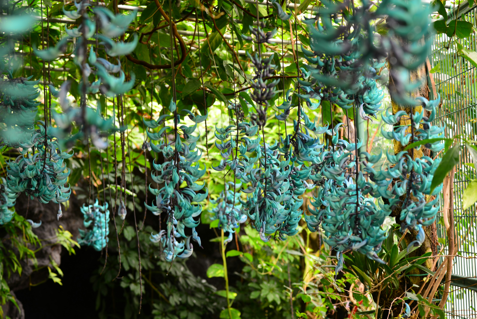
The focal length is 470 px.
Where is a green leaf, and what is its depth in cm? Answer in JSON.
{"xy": [445, 166], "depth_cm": 125.1}
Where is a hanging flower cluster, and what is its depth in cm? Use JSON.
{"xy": [174, 179], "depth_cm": 147.5}
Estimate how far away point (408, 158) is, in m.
1.353
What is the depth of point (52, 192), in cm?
176.7
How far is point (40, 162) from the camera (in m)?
1.762
